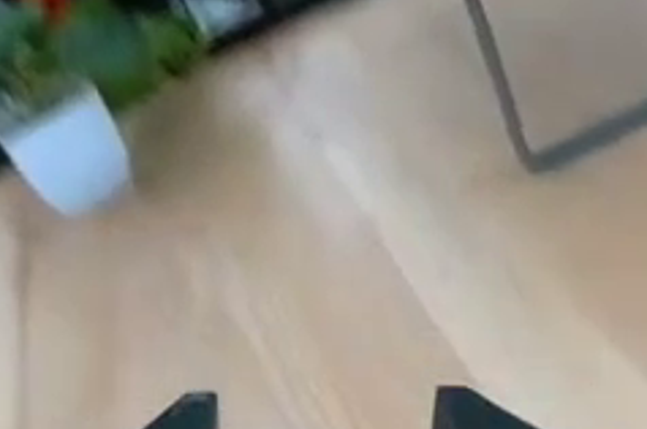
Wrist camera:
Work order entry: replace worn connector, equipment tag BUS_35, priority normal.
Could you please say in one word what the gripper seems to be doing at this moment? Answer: Moving
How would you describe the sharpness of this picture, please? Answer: Blurry, low detail
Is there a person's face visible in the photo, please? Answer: No, there is no face visible in the photo.
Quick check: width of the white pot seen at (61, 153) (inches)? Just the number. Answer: 2.6
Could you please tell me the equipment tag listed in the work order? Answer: BUS_35
